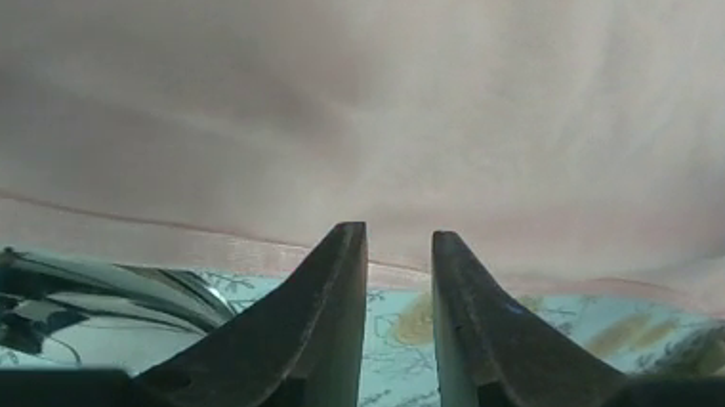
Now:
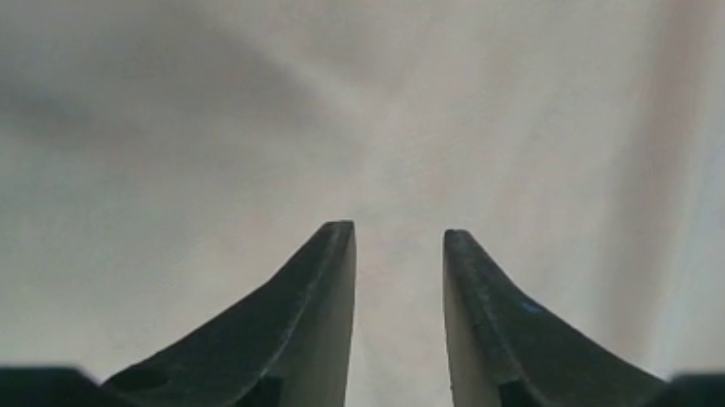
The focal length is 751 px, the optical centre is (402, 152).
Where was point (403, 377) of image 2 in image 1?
[631, 70]
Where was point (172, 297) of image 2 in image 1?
out of view
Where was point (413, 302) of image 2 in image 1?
out of view
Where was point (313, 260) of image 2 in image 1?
on the gripper
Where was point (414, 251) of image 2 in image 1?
out of view
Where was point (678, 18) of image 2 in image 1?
out of view
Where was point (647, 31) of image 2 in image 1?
out of view
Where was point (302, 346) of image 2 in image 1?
on the gripper
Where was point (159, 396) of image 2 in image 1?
on the gripper
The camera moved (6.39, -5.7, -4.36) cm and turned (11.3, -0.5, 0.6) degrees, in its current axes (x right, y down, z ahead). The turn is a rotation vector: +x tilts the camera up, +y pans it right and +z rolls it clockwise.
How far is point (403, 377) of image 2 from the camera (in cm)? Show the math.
Match in image 1: (631, 70)
Lens distortion: small
With the camera's turn undone = (631, 70) rotated by (-11.3, 0.5, -0.6) degrees = (638, 216)
Shift in x = 638 - 403 = 235 px
Pixels from centre = 638 - 402 = 236 px
Depth = (focal length × move right - pixels from centre × move ahead) / shift = (751 × 6.39 - 236 × (-4.36)) / 235 = (4798.89 - (-1028.96)) / 235 = 5827.85 / 235 = 24.8 cm
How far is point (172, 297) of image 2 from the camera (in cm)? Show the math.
Match in image 1: out of view, so can't triangulate
Estimated depth ≈ 18.3 cm
